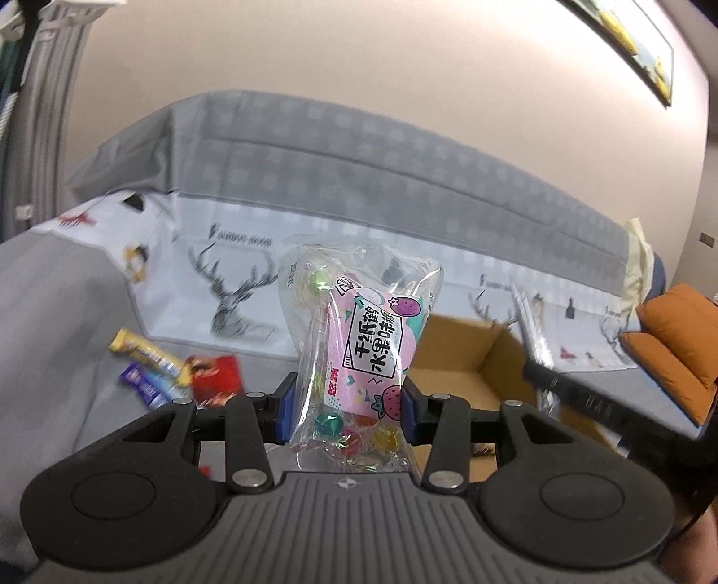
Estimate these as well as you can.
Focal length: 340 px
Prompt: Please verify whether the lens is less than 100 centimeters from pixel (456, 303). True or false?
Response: true

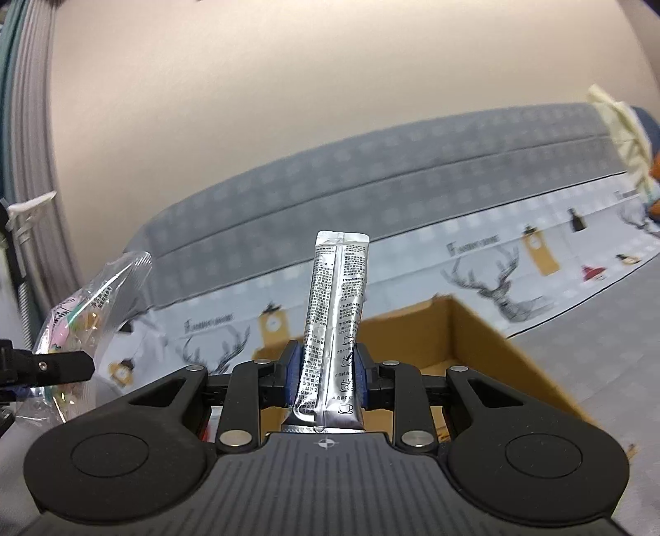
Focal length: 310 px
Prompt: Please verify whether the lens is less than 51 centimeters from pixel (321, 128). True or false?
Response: false

